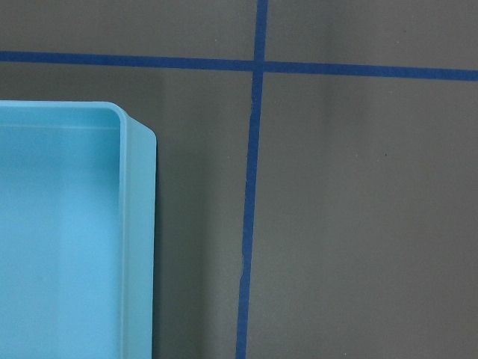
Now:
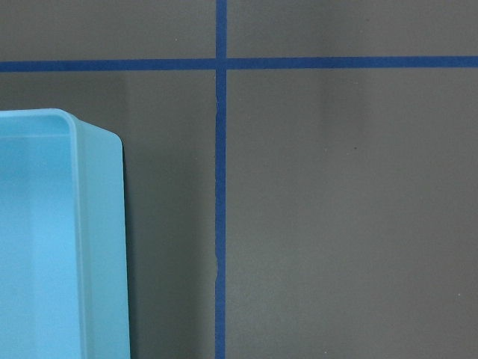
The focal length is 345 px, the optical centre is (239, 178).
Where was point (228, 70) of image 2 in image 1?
[264, 73]
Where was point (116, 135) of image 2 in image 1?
[152, 131]
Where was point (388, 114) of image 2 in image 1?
[418, 124]
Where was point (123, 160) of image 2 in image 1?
[156, 155]
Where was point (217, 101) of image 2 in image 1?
[252, 102]
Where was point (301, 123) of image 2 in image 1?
[333, 129]
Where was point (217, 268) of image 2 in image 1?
[243, 267]
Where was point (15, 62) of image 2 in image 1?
[54, 53]
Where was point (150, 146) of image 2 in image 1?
[183, 143]
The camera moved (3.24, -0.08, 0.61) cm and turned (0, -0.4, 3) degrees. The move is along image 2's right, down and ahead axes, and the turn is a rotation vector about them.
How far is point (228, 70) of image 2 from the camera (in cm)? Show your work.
Same point in image 1: (264, 73)
Lens distortion: small
Corrected for the turn = (264, 73) rotated by (0, 0.4, -3) degrees = (261, 72)
Disparity in x = 261 − 228 = 33 px
Pixels from centre = 261 − 239 = 22 px
Depth = (focal length × move right − pixels from centre × move ahead) / disparity = (345 × 3.24 − 22 × 0.61) / 33 = (1117.8 − 13.42) / 33 = 1104.38 / 33 = 33.5 cm
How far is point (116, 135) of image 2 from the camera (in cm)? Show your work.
Same point in image 1: (152, 131)
Lens distortion: small
Corrected for the turn = (152, 131) rotated by (0, 0.4, -3) degrees = (152, 136)
Disparity in x = 152 − 116 = 36 px
Pixels from centre = 152 − 239 = -87 px
Depth = (focal length × move right − pixels from centre × move ahead) / disparity = (345 × 3.24 − (-87) × 0.61) / 36 = (1117.8 − (-53.07)) / 36 = 1170.87 / 36 = 32.5 cm
